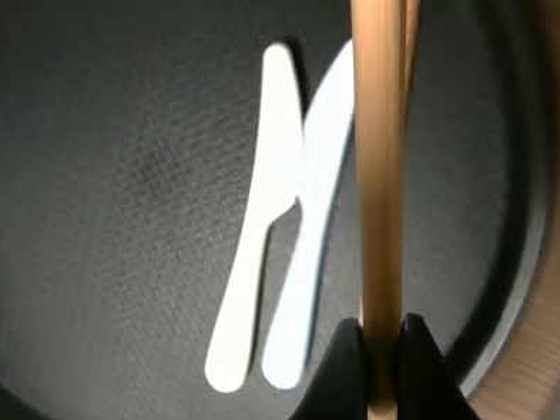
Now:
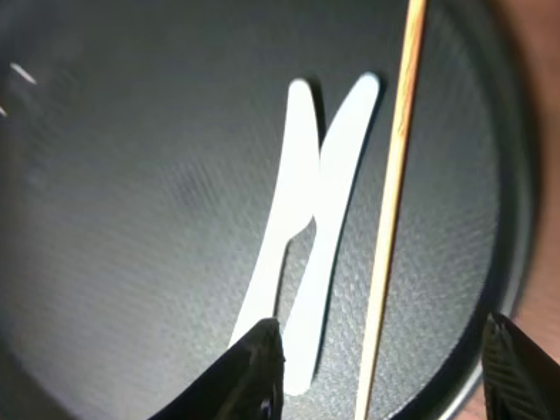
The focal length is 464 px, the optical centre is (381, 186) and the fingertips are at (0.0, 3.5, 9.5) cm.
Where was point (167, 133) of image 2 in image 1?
[120, 104]
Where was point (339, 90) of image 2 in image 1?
[324, 54]
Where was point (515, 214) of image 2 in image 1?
[524, 195]
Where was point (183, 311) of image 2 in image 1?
[154, 303]
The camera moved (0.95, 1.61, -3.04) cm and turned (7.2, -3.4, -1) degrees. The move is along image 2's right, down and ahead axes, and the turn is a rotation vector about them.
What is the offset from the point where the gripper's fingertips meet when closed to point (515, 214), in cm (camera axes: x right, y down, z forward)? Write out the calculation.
In image 1: (524, 195)
Lens distortion: small
Without the rotation = (524, 195) rotated by (-7.2, 3.4, 1) degrees = (556, 257)
Parallax in y = 257 - 214 = 43 px
Pixels from centre = 257 - 186 = 71 px
Depth = (focal length * move down - pixels from centre * move ahead) / parallax = (464 * 1.61 - 71 * (-3.04)) / 43 = (747.04 - (-215.84)) / 43 = 962.88 / 43 = 22.4 cm
Right of the camera = (x - centre x) * depth / focal length = (515 - 381) * 22.4 / 464 = 6.5 cm
Down from the camera = (y - centre y) * depth / focal length = (214 - 186) * 22.4 / 464 = 1.4 cm
From the fingertips = (right, down, depth) - fingertips = (6.5, 1.4, 22.4) - (0.0, 3.5, 9.5) = (6.5, -2.1, 12.9) cm
Would closing now pinch that exact spot? no
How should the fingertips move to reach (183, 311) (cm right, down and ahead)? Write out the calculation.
In image 1: (154, 303)
Lens distortion: small
Without the rotation = (154, 303) rotated by (-7.2, 3.4, 1) degrees = (177, 359)
Parallax in y = 359 - 311 = 48 px
Pixels from centre = 359 - 186 = 173 px
Depth = (focal length * move down - pixels from centre * move ahead) / parallax = (464 * 1.61 - 173 * (-3.04)) / 48 = (747.04 - (-525.92)) / 48 = 1272.96 / 48 = 26.5 cm
Right of the camera = (x - centre x) * depth / focal length = (183 - 381) * 26.5 / 464 = -11.3 cm
Down from the camera = (y - centre y) * depth / focal length = (311 - 186) * 26.5 / 464 = 7.1 cm
From the fingertips = (right, down, depth) - fingertips = (-11.3, 7.1, 26.5) - (0.0, 3.5, 9.5) = (-11.3, 3.6, 17.0) cm
Would closing now pinch that exact spot? no
